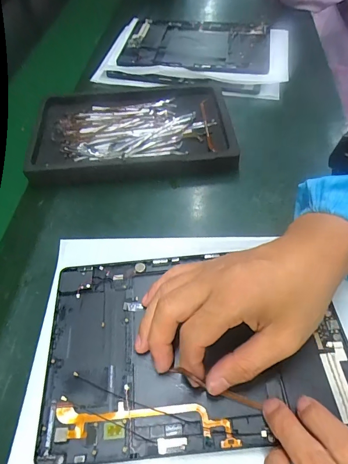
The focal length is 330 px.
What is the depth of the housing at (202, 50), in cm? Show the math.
Edge pixels: (125, 44), (269, 50)
Real span ≈ 23.4 cm
Apparent span = √((269 - 125)² + (50 - 44)²) = 144 px
Depth = focal length × real span / apparent span = 330 × 23.4 / 144 = 53.6 cm
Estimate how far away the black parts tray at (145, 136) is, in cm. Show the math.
Edge pixels: (29, 145), (234, 132)
Real span ≈ 26.0 cm
Apparent span = √((234 - 29)² + (145 - 132)²) = 205 px
Depth = focal length × real span / apparent span = 330 × 26.0 / 205 = 41.9 cm
